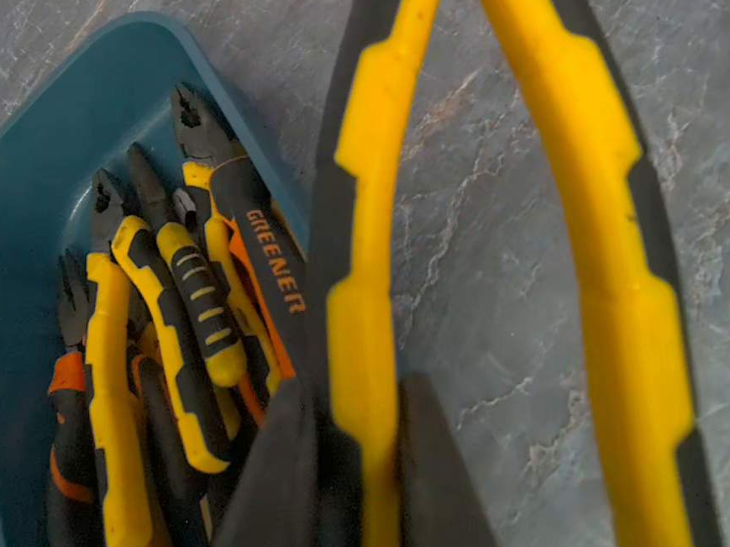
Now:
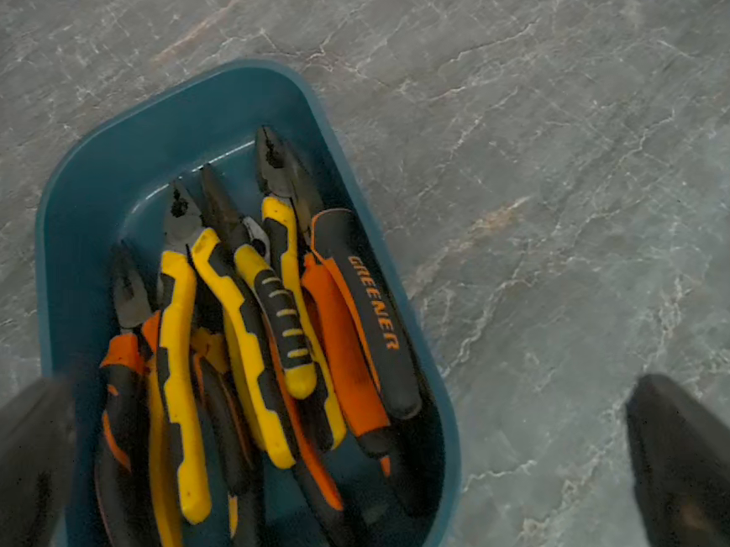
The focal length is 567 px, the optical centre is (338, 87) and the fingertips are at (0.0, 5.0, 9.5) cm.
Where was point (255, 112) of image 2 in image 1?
[169, 70]
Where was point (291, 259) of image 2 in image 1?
[217, 225]
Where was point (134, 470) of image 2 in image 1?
[92, 501]
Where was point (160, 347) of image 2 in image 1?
[89, 363]
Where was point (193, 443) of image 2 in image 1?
[121, 466]
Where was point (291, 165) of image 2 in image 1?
[205, 120]
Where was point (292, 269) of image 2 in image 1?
[219, 236]
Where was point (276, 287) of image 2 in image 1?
[193, 265]
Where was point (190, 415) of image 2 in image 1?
[119, 434]
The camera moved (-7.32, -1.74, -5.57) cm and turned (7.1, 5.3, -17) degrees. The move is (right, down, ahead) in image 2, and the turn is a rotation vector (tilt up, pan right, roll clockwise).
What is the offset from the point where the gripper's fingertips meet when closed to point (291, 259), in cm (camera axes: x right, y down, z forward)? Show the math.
In image 1: (217, 225)
Lens distortion: small
With the camera's turn undone = (217, 225) rotated by (-7.1, -5.3, 17) degrees = (108, 253)
Shift in x = 108 - 291 = -183 px
Pixels from centre = 108 - 338 = -230 px
Depth = (focal length * move right - pixels from centre * move ahead) / shift = (567 * (-7.32) - (-230) * (-5.57)) / (-183) = (-4150.44 - 1281.1) / (-183) = -5431.54 / (-183) = 29.7 cm
Right of the camera ≈ -2.4 cm
Down from the camera ≈ 8.4 cm
Offset = (right, down, depth) - fingertips = (-2.4, 8.4, 29.7) - (0.0, 5.0, 9.5) = (-2.4, 3.4, 20.2) cm
Between the fingers? no
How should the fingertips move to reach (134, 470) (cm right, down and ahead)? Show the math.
In image 1: (92, 501)
Lens distortion: small
With the camera's turn undone = (92, 501) rotated by (-7.1, -5.3, 17) degrees = (-145, 531)
Shift in x = -145 - 134 = -279 px
Pixels from centre = -145 - 338 = -483 px
Depth = (focal length * move right - pixels from centre * move ahead) / shift = (567 * (-7.32) - (-483) * (-5.57)) / (-279) = (-4150.44 - 2690.31) / (-279) = -6840.75 / (-279) = 24.5 cm
Right of the camera ≈ -8.8 cm
Down from the camera ≈ 15.5 cm
Offset = (right, down, depth) - fingertips = (-8.8, 15.5, 24.5) - (0.0, 5.0, 9.5) = (-8.8, 10.5, 15.0) cm
Between the fingers? no
